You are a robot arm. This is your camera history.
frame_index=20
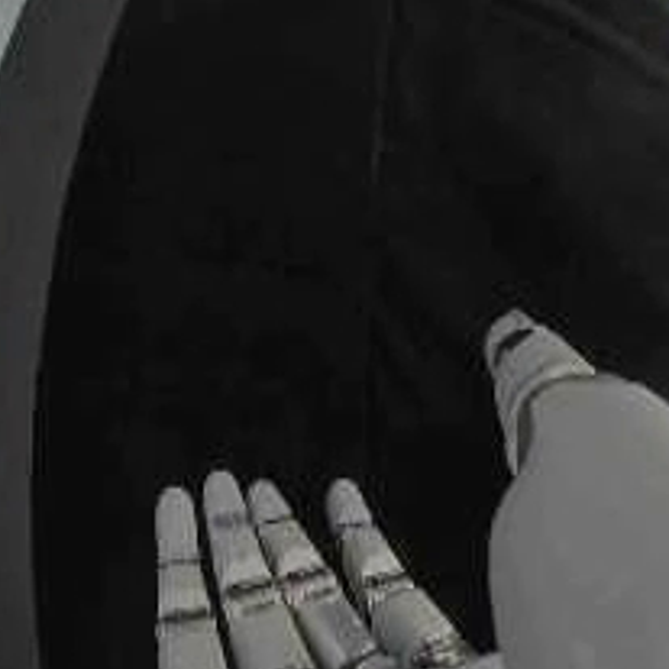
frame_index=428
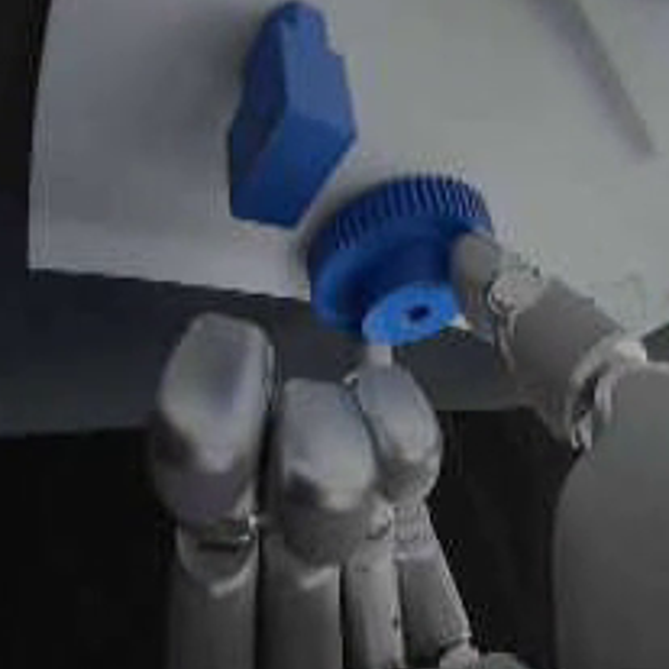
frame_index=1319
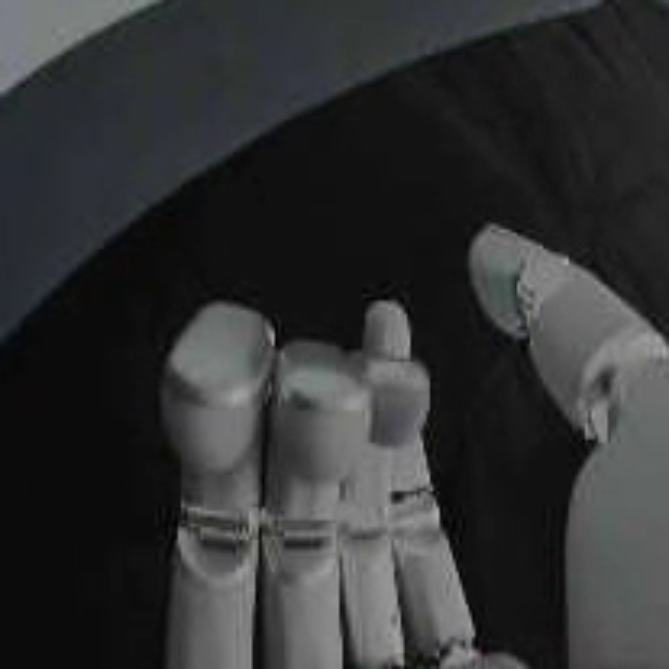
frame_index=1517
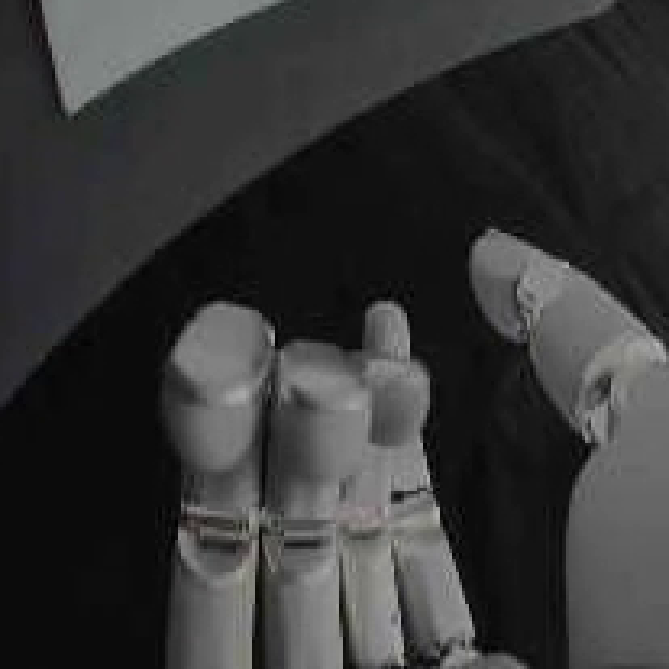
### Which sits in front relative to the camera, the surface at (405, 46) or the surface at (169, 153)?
The surface at (169, 153).

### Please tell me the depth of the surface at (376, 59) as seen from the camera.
0.306 m.

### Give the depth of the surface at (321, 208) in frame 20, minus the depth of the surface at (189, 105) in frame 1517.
0.479 m.

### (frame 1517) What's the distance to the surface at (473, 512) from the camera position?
0.599 m.

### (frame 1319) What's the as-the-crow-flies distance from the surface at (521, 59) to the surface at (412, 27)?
0.893 m.

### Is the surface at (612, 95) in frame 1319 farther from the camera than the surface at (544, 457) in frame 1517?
Yes.

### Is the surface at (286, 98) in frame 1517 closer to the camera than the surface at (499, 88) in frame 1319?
Yes.

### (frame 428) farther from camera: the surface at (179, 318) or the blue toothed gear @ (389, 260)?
The surface at (179, 318).

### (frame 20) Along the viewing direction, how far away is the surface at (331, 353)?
0.632 m.

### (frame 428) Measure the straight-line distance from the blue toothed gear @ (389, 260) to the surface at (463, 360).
0.170 m.

